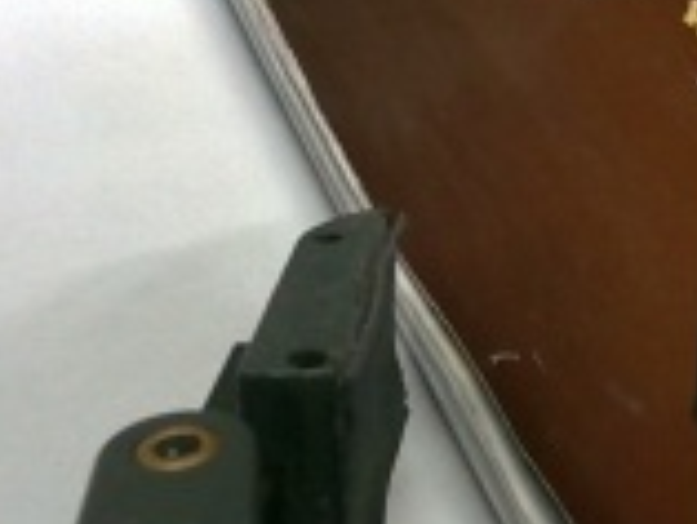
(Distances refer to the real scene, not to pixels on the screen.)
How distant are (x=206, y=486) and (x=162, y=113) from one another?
0.084 metres

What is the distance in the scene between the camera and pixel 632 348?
0.137 metres

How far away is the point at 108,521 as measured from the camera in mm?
64

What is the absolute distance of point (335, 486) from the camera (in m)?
0.074

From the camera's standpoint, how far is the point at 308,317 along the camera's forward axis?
0.081m

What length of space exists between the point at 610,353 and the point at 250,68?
6.9 cm

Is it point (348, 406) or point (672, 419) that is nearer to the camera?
point (348, 406)

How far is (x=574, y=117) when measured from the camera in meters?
0.159

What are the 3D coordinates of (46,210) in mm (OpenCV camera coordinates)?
(-38, -7, 128)

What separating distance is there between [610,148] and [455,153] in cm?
3.0

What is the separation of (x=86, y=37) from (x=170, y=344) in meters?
0.050

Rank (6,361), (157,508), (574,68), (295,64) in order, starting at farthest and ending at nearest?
(574,68) > (295,64) > (6,361) > (157,508)

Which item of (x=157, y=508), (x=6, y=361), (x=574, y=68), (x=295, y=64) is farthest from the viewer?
(x=574, y=68)

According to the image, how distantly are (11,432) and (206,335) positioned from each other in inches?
0.98

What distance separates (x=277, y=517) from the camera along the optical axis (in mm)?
74

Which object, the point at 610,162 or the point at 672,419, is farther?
the point at 610,162

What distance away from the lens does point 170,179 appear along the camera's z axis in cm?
13.6

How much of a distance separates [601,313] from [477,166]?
2.9cm

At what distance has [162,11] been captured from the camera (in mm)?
151

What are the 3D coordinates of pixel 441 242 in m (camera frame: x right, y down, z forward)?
(0.014, -0.003, 0.136)

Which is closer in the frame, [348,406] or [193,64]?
[348,406]

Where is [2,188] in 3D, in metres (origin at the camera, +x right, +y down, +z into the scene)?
(-0.043, -0.009, 0.128)

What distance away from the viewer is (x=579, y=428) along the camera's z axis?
127 mm
